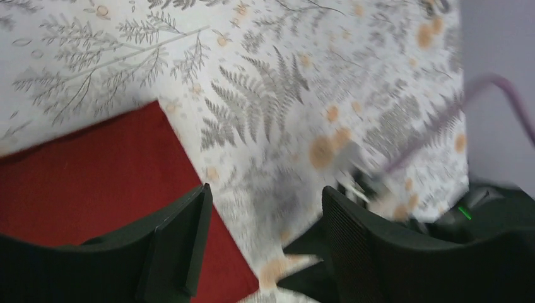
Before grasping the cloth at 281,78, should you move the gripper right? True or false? true
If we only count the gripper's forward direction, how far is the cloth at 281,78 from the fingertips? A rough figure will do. approximately 20cm
